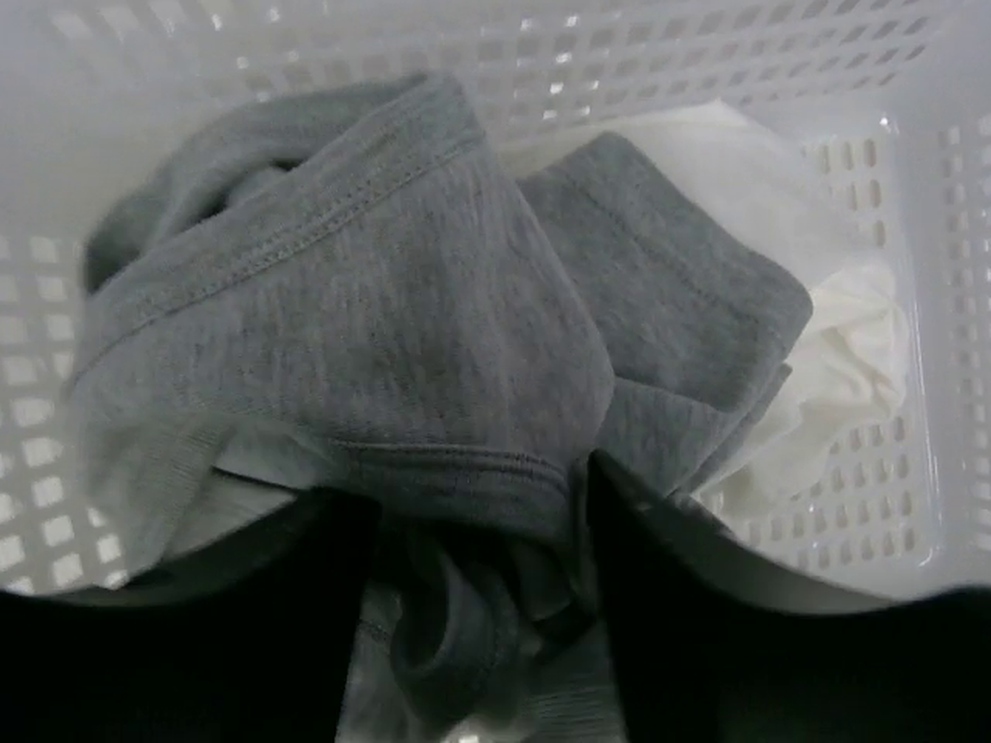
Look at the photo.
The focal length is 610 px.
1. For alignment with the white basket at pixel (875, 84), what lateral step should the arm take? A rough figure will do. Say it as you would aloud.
One hundred forty millimetres right
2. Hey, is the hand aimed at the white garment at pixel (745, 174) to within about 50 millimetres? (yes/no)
No
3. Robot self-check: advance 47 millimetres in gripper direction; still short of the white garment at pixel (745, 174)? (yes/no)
Yes
